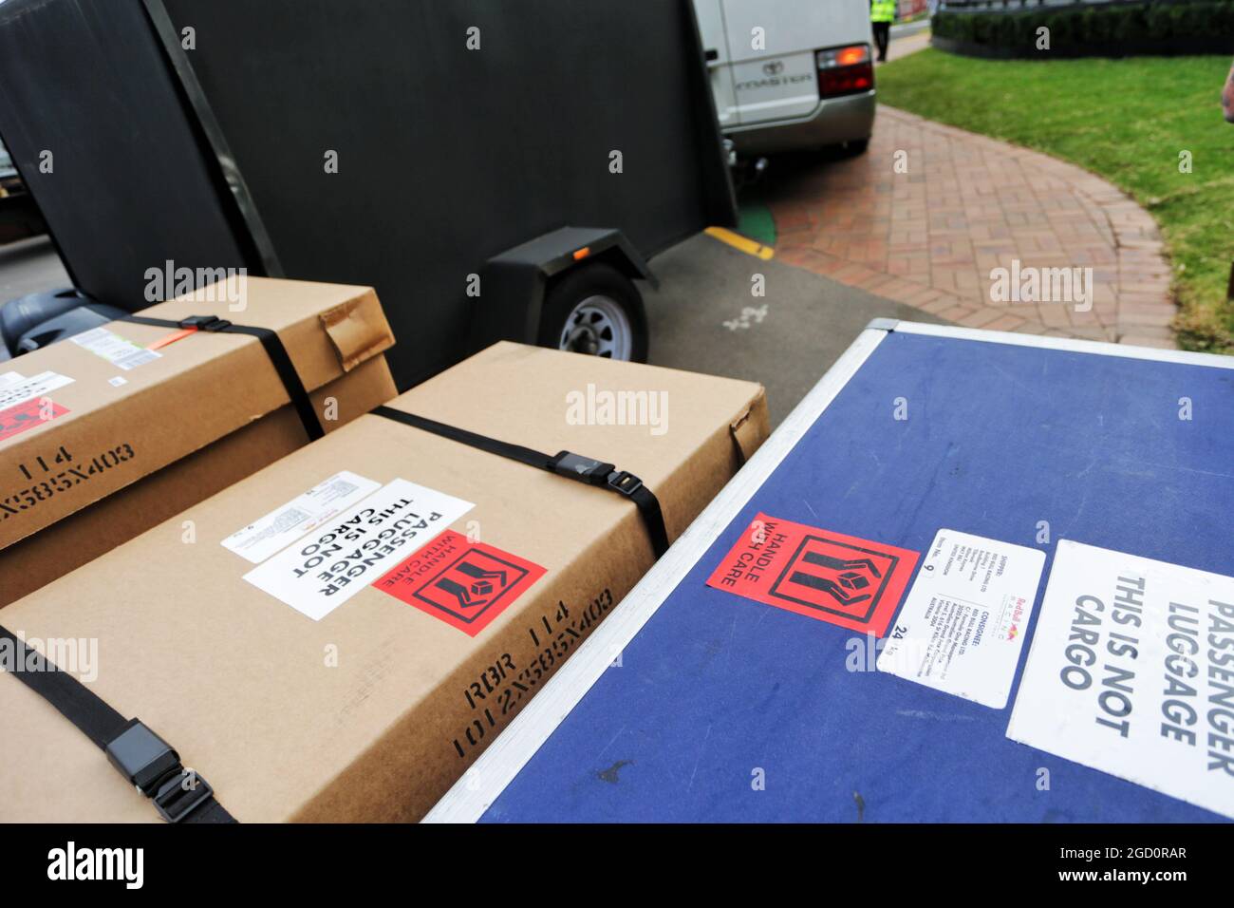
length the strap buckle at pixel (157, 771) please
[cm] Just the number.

8.5

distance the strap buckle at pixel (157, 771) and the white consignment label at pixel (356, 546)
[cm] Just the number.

30.5

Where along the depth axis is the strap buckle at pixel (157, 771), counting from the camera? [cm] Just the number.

69.4

